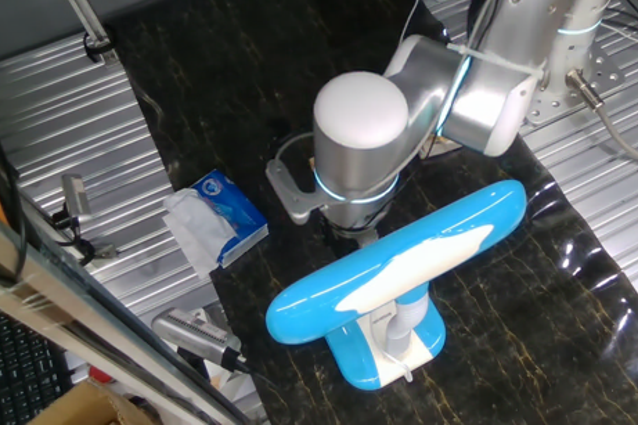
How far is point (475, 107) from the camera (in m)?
0.696
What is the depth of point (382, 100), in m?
0.604
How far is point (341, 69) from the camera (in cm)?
61.7
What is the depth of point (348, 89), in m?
0.605
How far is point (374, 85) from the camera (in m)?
0.610
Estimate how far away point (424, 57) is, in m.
0.702
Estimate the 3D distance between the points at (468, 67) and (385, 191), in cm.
16.8
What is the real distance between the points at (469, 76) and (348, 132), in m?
0.163
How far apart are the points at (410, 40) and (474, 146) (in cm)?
13.9
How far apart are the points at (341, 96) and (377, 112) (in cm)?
3.8
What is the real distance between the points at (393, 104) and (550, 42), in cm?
18.5
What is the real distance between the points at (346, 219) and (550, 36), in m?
0.310
